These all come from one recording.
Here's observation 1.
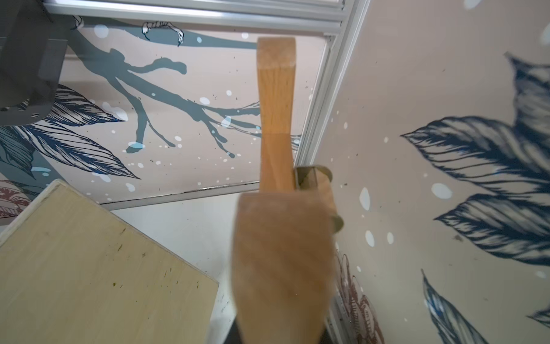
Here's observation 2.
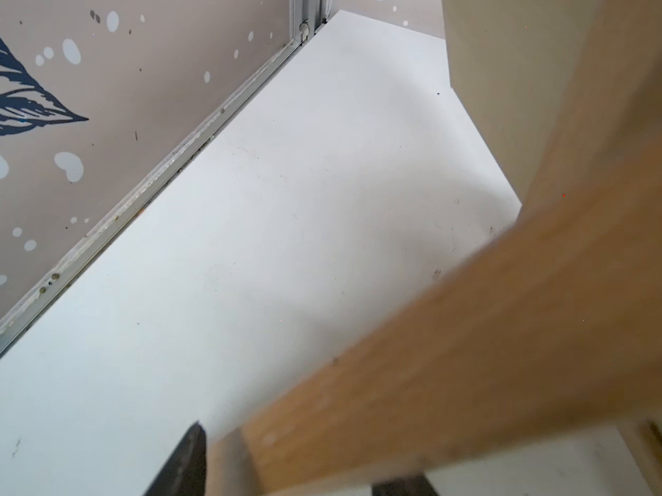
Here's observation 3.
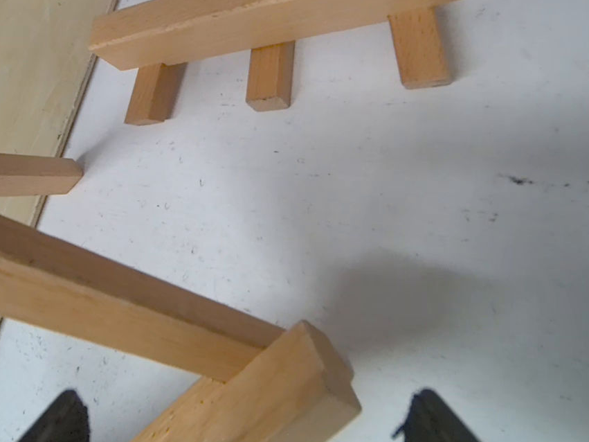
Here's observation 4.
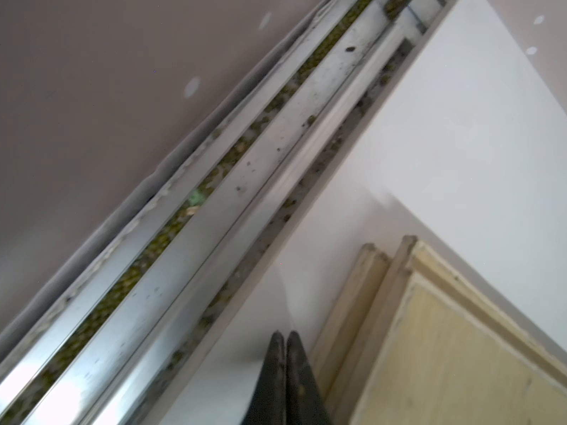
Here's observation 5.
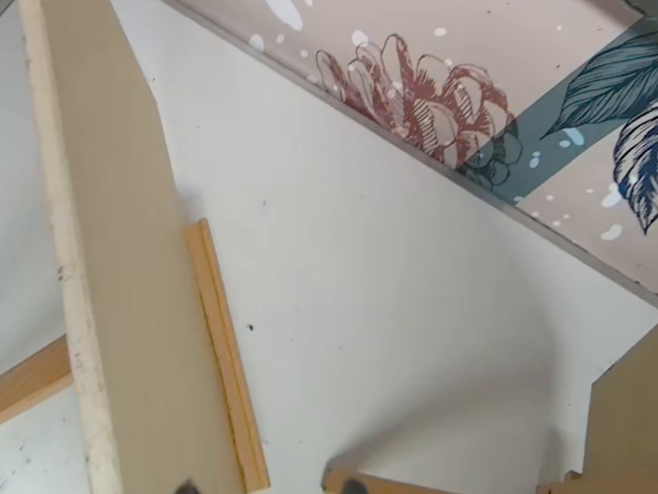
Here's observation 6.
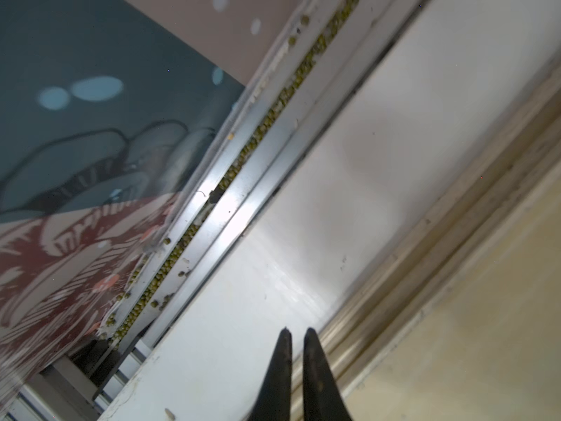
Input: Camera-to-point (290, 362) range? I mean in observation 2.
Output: 20.0 centimetres
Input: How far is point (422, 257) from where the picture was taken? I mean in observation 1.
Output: 24.1 centimetres
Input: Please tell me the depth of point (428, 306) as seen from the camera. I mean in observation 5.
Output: 62.6 centimetres
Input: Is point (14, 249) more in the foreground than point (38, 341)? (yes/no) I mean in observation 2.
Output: no
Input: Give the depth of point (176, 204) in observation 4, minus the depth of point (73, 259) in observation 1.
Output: -5.6 centimetres
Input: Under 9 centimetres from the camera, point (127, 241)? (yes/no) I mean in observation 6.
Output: no
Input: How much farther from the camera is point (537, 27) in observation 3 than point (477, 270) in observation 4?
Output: 6.2 centimetres
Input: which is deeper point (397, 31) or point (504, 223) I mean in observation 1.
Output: point (397, 31)
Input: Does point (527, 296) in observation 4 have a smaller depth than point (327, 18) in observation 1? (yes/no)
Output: yes
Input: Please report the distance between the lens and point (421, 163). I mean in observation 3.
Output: 20.2 centimetres
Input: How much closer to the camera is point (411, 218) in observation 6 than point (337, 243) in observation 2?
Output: 14.3 centimetres
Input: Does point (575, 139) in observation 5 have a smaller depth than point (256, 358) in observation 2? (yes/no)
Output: no
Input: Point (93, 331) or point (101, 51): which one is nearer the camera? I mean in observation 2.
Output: point (93, 331)
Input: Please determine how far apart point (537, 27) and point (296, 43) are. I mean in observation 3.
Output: 10.9 centimetres
